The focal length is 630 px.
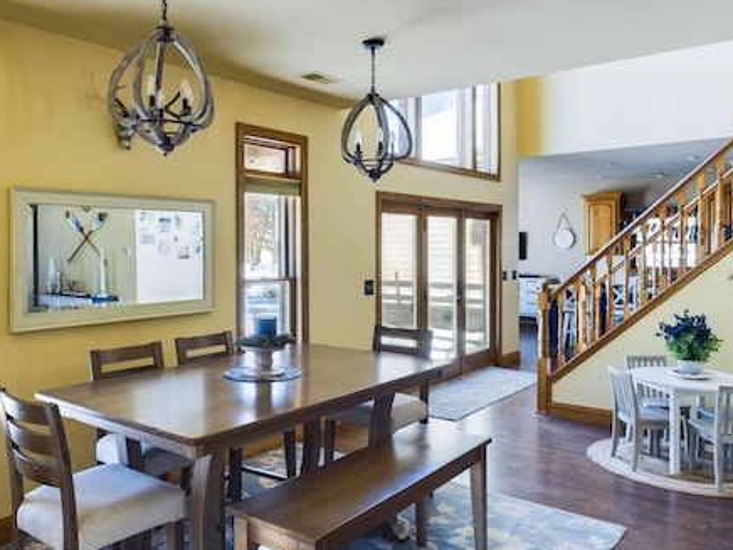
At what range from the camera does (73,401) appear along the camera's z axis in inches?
94.3

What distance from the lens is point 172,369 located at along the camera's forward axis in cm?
321

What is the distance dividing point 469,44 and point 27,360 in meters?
3.03

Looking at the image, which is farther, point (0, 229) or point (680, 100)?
point (680, 100)

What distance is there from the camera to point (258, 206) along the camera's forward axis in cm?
471

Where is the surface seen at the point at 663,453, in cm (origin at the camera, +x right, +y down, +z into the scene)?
(215, 131, 480)

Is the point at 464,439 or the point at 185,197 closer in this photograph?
the point at 464,439

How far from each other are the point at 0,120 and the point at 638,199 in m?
10.2

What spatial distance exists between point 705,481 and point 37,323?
411 centimetres

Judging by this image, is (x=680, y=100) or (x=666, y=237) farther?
(x=680, y=100)

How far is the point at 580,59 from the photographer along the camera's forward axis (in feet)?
13.4

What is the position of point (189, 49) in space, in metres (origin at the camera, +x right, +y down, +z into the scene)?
(-0.72, -0.90, 2.50)

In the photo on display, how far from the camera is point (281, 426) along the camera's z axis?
92.7 inches

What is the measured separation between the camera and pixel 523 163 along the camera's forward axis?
8.85m

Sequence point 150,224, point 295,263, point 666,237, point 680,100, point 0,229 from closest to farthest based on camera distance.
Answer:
point 0,229, point 150,224, point 295,263, point 666,237, point 680,100

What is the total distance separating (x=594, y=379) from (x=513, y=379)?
1668 millimetres

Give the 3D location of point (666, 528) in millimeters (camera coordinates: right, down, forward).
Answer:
(1572, 1347, 3458)

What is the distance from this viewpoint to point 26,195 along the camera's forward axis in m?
3.10

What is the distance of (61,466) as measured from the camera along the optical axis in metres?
1.89

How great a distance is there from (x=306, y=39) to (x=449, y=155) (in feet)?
13.0

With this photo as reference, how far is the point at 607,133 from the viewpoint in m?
7.66

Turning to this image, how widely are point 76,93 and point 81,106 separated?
0.24ft

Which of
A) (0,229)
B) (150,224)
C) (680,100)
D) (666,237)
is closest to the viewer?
(0,229)
